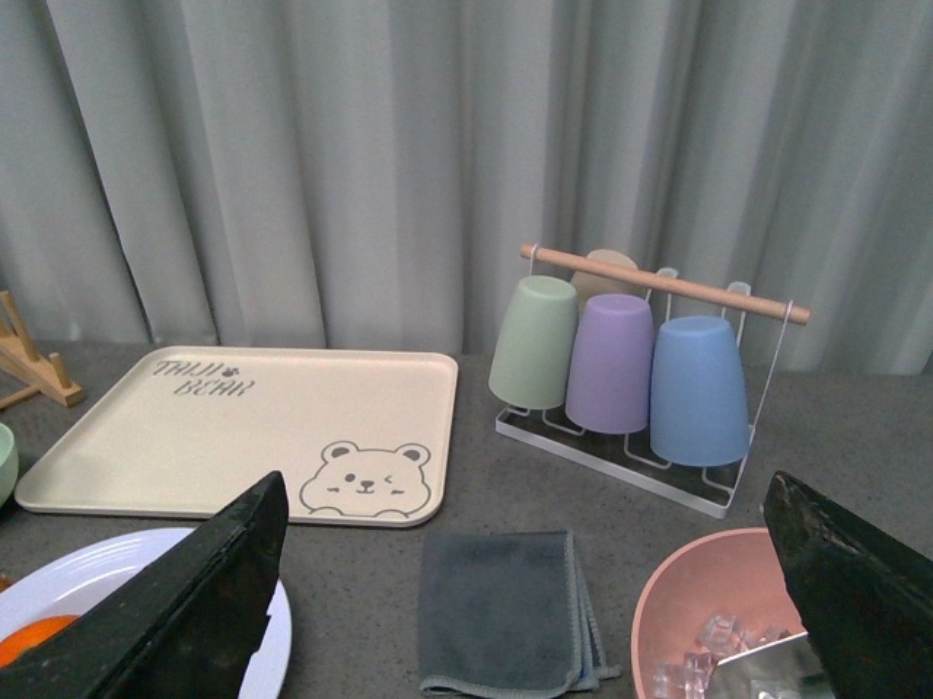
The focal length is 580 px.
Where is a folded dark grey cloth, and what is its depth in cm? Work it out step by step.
Position in the image: (503, 612)
Endpoints: (418, 617), (593, 613)
Apparent size = sqrt((593 - 418)^2 + (617 - 613)^2) = 175 px
True size: about 12.3 cm
Distance from the camera = focal length * true size / apparent size = 580 * 12.3 / 175 = 40.8 cm
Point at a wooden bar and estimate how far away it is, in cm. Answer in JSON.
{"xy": [671, 284], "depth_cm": 50.6}
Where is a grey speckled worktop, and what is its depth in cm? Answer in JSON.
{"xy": [875, 423], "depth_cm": 61.9}
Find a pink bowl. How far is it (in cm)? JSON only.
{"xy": [700, 612], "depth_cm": 36.8}
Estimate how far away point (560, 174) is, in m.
0.647
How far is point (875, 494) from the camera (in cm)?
52.5
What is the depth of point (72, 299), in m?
0.731
